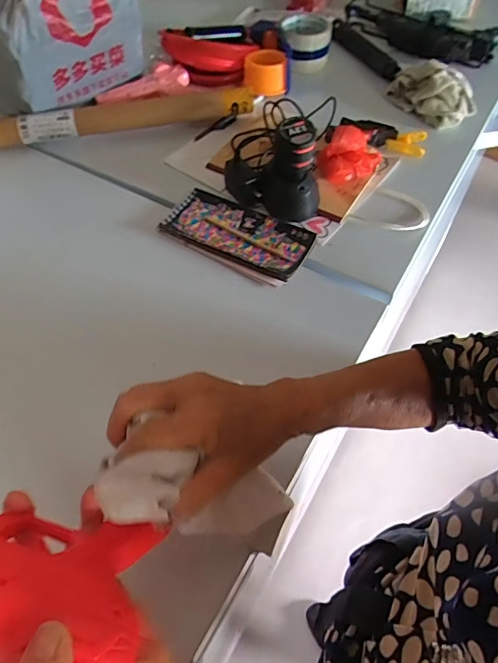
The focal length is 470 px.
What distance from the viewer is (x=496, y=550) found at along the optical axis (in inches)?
10.76

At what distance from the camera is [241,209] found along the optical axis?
59.5 centimetres

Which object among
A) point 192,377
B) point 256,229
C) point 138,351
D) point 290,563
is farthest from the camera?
point 290,563

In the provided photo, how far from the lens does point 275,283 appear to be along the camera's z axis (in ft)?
1.756

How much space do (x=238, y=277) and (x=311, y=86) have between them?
447 mm

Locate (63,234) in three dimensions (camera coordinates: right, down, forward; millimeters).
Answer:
(-218, -114, 550)

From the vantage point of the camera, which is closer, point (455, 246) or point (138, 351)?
point (138, 351)

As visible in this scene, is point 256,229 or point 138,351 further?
point 256,229

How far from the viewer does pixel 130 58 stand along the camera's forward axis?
72.8 centimetres

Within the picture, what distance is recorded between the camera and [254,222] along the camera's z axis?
0.586m

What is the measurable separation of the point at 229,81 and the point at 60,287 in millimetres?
464

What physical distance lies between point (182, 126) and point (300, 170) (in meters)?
0.245

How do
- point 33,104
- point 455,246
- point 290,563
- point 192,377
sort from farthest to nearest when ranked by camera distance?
point 455,246, point 290,563, point 33,104, point 192,377

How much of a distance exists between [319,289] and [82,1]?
0.490m

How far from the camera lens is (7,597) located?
0.732ft

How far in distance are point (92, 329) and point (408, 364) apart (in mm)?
333

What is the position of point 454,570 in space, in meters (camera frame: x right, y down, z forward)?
(0.132, 0.154, 0.302)

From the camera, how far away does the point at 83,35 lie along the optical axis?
637 millimetres

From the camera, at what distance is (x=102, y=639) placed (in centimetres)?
22.8

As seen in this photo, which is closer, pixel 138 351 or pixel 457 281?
pixel 138 351

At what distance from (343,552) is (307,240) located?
0.948 metres

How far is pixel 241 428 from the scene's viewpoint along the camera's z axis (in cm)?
30.4

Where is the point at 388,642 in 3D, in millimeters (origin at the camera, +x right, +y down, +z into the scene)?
(98, 221, 332)
